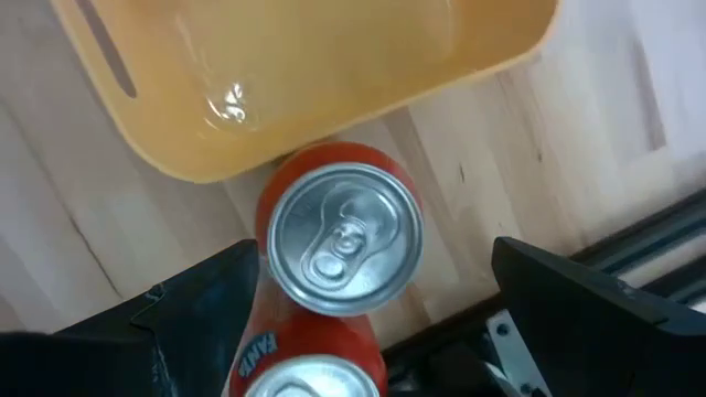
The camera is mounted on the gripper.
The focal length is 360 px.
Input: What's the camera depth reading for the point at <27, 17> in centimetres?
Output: approx. 20.0 centimetres
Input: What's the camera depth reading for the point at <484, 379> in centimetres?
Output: approx. 21.0 centimetres
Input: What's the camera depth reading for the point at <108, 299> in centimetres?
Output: approx. 24.0 centimetres
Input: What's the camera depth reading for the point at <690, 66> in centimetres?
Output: approx. 26.6 centimetres
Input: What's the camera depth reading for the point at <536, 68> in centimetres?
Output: approx. 25.0 centimetres
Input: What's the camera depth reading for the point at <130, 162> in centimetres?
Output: approx. 22.4 centimetres
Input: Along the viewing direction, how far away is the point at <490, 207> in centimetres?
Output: approx. 26.7 centimetres
